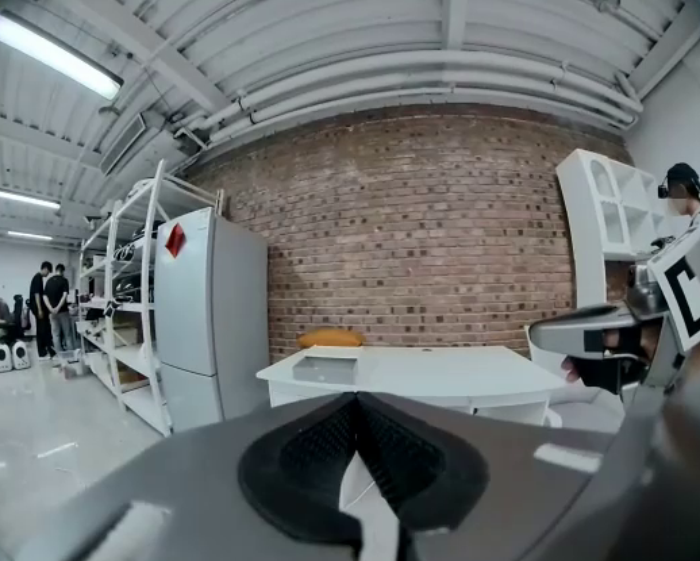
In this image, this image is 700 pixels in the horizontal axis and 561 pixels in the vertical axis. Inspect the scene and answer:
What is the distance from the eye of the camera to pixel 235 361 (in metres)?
1.046

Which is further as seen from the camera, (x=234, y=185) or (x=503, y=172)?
(x=234, y=185)

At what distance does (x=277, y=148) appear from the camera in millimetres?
1615

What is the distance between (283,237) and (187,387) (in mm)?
1181

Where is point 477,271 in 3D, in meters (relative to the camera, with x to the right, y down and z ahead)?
(0.805, -0.069, 1.161)

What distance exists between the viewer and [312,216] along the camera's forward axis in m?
1.456

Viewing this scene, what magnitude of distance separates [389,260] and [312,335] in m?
0.682

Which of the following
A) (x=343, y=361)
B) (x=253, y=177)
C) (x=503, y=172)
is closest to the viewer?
(x=343, y=361)

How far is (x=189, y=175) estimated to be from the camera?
192.4cm

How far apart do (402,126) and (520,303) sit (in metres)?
1.538

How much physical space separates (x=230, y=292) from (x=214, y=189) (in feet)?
4.555

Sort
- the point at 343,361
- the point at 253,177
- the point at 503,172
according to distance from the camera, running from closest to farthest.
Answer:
1. the point at 343,361
2. the point at 503,172
3. the point at 253,177

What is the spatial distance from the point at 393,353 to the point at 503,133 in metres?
1.837

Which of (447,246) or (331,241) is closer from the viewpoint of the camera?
(447,246)

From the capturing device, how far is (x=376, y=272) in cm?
131.2

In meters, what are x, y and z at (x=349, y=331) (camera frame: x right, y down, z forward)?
(-0.005, 0.312, 1.210)

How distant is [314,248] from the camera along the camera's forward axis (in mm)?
1432

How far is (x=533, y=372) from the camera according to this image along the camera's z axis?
65.3 centimetres

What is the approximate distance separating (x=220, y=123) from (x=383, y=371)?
247.1 centimetres

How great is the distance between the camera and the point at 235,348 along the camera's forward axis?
41.85 inches

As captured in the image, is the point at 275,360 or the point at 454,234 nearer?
the point at 454,234

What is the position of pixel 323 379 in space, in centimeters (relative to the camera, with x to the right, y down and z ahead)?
(-10.1, 37.1, 71.4)

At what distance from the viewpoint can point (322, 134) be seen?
1.515 metres
